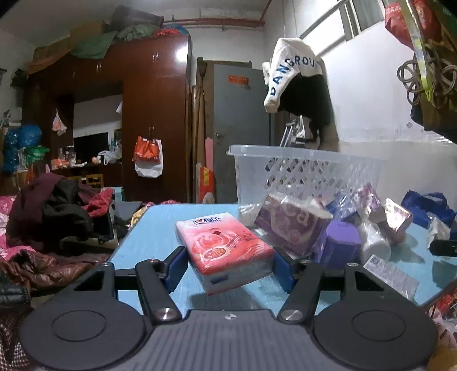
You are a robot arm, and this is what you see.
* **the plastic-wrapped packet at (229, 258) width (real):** 4.7 cm.
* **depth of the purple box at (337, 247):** 19.2 cm.
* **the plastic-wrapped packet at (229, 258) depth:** 12.6 cm.
